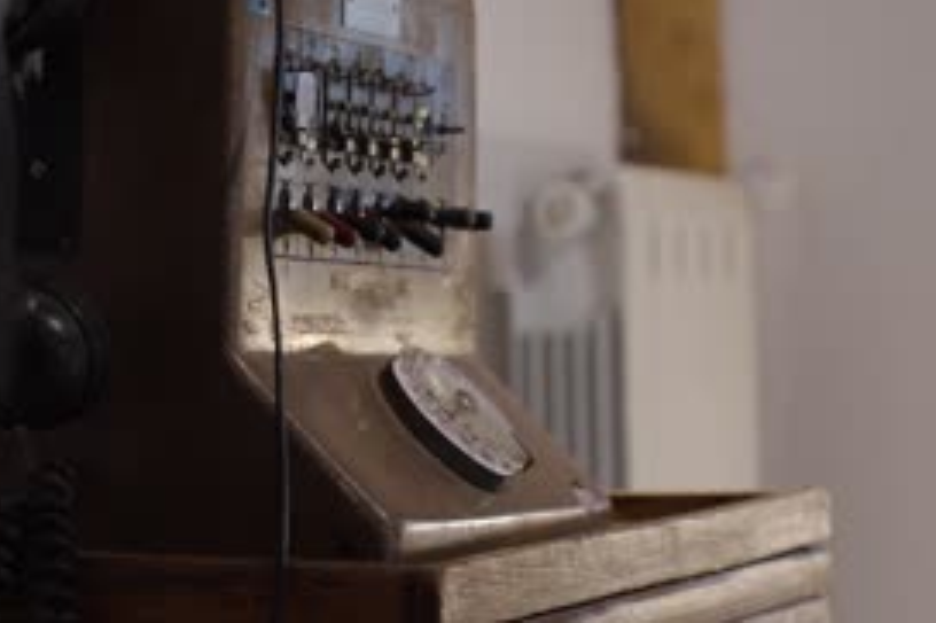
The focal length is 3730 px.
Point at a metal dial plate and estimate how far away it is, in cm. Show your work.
Position in the image: (455, 418)
Opposite edges: (394, 359), (511, 476)
Apparent size = √((511 − 394)² + (476 − 359)²) = 165 px
True size ≈ 7.6 cm
Distance from the camera = focal length × true size ÷ apparent size = 3730 × 7.6 ÷ 165 = 171.8 cm
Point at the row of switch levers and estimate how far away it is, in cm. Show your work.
Position in the image: (376, 222)
Opposite edges: (277, 218), (490, 225)
Apparent size = √((490 − 277)² + (225 − 218)²) = 213 px
True size ≈ 10.0 cm
Distance from the camera = focal length × true size ÷ apparent size = 3730 × 10.0 ÷ 213 = 175.1 cm
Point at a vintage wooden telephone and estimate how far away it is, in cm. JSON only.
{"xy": [142, 225], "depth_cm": 160.0}
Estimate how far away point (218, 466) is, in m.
1.573
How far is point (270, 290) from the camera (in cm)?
162.2
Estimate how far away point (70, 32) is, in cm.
160.3
